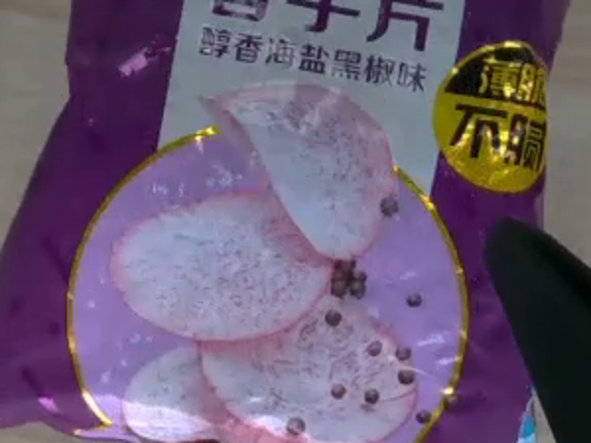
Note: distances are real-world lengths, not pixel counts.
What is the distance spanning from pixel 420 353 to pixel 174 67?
8.6cm

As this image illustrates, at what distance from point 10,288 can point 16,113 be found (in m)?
0.09

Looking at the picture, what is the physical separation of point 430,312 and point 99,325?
0.250ft

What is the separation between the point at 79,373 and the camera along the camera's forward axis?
14.6cm

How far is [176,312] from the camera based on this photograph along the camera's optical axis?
145 mm

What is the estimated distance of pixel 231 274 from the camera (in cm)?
14.5

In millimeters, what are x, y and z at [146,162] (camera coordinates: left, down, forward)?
(35, -14, 147)

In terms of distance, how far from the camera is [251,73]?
149 mm

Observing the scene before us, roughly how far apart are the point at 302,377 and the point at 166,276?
0.04m

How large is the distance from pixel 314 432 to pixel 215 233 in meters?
0.05

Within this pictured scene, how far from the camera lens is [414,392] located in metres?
0.15

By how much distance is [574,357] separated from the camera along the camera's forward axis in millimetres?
98

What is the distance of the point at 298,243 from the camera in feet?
0.48

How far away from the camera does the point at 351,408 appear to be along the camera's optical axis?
0.15m

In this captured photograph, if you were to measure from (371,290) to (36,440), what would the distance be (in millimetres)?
122

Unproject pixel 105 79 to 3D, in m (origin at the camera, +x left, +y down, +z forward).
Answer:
(0.045, -0.034, 0.150)

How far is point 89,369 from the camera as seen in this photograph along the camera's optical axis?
14.5 centimetres

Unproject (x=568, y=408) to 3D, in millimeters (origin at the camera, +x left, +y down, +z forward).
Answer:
(-39, 27, 99)
